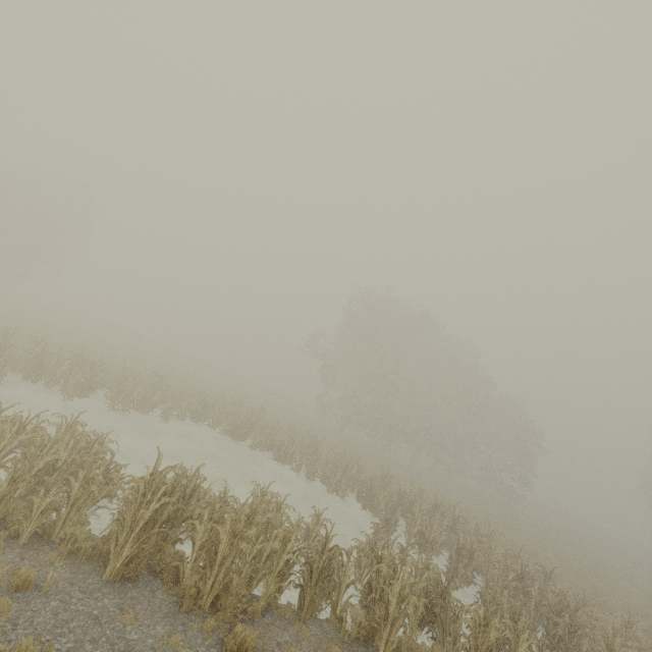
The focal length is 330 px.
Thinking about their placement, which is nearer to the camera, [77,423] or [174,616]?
[174,616]

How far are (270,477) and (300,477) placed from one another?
2.22 meters

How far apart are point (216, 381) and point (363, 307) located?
19492 mm

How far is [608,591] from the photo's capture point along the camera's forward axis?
63.8ft

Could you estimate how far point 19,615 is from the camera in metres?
4.72

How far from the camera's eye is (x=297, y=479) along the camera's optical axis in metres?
18.3

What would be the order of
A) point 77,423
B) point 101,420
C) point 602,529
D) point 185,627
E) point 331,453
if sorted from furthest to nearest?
point 602,529
point 331,453
point 101,420
point 77,423
point 185,627

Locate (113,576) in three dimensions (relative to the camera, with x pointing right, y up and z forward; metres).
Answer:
(-3.87, -4.55, 5.93)

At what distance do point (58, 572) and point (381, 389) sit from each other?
92.0 feet

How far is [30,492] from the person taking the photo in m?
7.59

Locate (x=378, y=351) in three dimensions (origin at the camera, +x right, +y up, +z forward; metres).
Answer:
(5.39, -2.67, 33.47)

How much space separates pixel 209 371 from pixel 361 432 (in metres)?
24.9

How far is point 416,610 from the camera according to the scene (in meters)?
7.63

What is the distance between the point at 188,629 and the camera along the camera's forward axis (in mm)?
5625

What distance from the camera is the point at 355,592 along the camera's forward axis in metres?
9.71

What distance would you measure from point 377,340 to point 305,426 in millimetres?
11433

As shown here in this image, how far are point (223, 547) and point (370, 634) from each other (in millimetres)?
4000

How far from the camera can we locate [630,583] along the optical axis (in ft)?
76.4

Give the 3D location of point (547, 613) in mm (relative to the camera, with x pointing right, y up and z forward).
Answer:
(6951, -9028, 10227)

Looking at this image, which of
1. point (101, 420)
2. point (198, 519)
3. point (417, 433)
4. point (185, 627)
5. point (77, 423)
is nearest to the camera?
point (185, 627)

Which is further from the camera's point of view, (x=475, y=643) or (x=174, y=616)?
(x=475, y=643)

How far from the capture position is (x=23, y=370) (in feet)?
48.2

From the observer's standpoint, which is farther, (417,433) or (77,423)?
(417,433)
